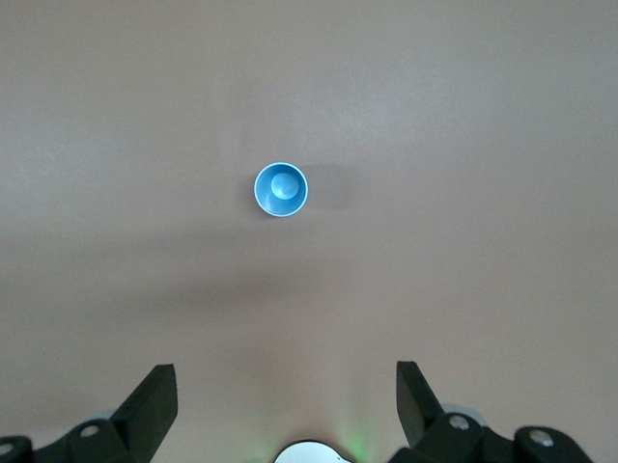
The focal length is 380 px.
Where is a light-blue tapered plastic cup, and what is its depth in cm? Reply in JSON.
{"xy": [282, 187], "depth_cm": 63.1}
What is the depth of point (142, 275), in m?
0.671
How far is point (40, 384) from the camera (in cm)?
72.0
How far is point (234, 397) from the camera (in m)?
0.715
